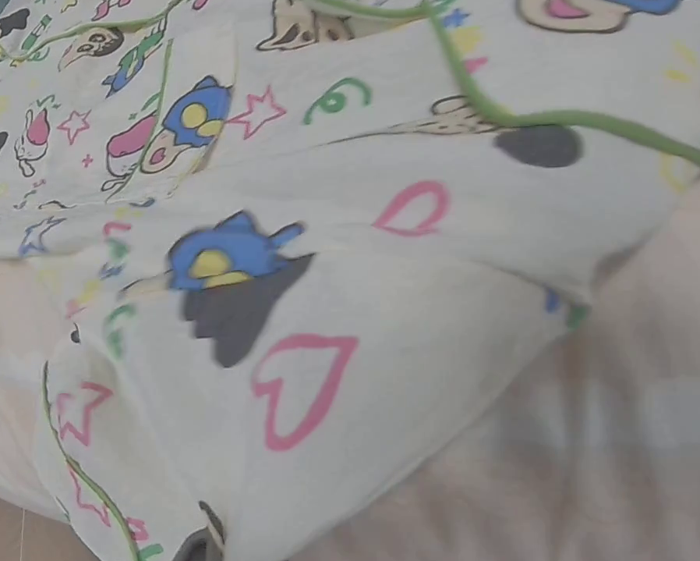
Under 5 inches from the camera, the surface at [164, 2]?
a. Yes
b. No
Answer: b.
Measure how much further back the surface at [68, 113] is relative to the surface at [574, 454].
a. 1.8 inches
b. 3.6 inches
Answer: b.
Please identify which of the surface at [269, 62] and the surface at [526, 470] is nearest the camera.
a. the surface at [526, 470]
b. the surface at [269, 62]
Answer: a.
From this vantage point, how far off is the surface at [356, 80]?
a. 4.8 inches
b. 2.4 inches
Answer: a.
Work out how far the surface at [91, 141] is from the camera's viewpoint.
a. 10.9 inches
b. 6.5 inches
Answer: b.
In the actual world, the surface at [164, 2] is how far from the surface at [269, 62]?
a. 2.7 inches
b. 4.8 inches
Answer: b.
